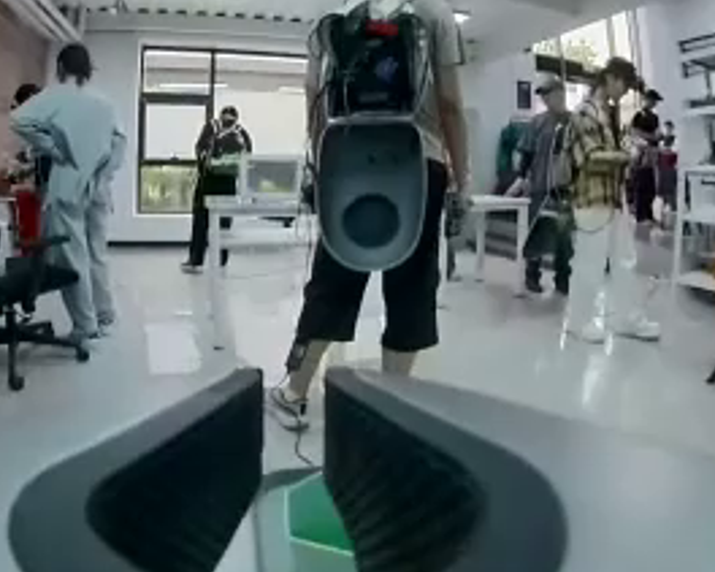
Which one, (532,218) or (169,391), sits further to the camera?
(532,218)

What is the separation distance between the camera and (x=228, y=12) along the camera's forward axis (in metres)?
3.803

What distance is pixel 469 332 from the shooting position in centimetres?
259.9

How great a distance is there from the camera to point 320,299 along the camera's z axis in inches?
54.66

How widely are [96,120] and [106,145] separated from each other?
0.139 meters

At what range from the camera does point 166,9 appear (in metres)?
3.575

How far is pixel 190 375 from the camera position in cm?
186.3

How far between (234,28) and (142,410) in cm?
434.0

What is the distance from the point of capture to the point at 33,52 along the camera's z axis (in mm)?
3053

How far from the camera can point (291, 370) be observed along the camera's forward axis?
1462 millimetres

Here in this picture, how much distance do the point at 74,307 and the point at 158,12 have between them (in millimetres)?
3868

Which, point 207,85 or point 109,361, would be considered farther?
point 207,85

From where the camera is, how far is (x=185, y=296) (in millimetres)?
2931

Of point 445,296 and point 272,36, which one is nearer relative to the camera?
point 445,296

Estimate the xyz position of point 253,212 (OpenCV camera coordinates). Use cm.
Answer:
(-54.3, -37.2, 207.6)

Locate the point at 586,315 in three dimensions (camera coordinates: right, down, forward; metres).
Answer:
(1.427, 0.236, 2.537)

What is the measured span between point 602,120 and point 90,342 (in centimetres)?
317.9

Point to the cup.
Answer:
(320,554)
